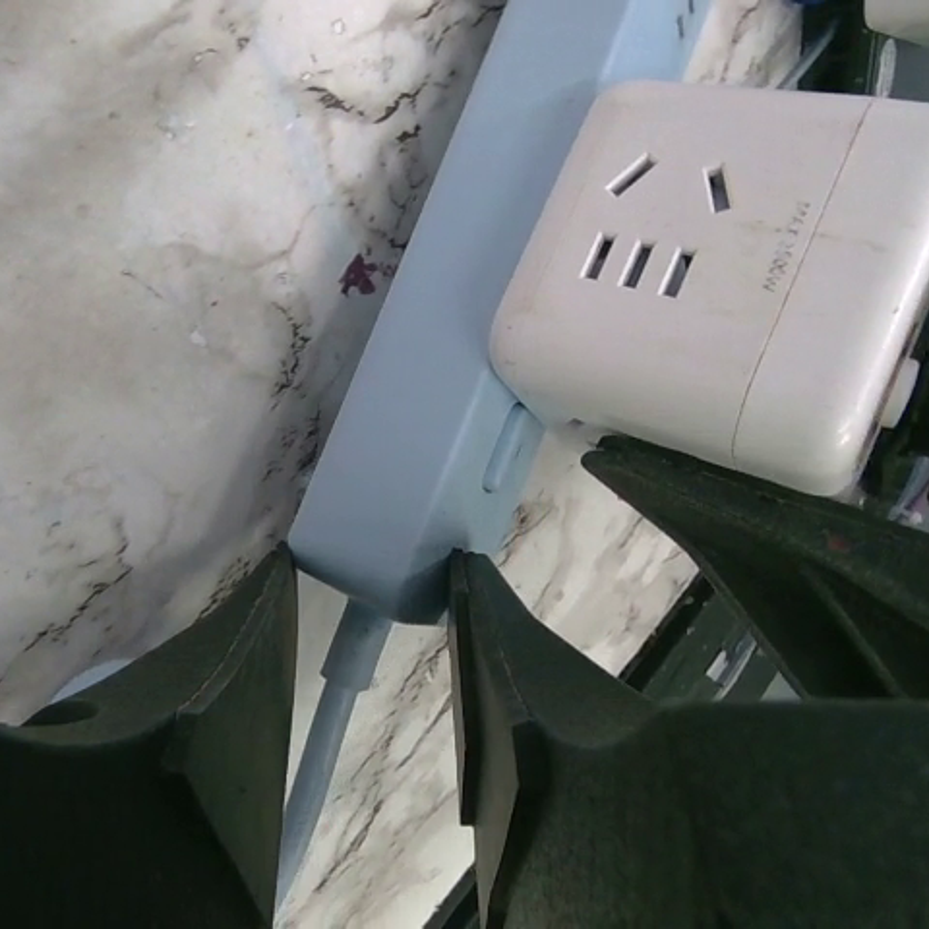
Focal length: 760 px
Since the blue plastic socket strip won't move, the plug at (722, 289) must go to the left in the image to meet it.
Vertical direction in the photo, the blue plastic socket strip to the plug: up.
